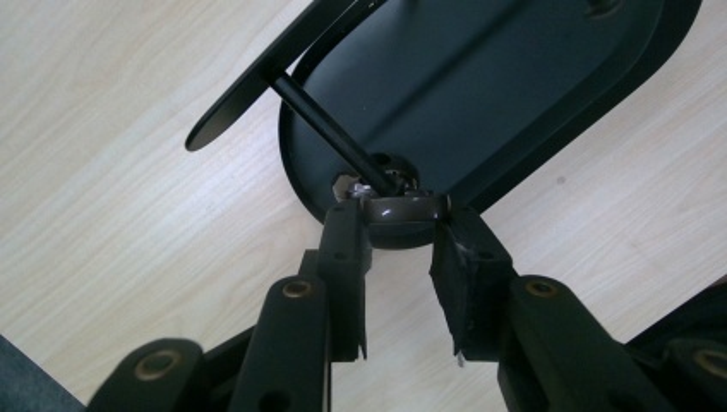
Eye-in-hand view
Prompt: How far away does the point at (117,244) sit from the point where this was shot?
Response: 27.2cm.

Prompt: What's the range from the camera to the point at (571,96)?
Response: 26.2cm.

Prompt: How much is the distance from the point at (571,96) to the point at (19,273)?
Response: 42.1cm.

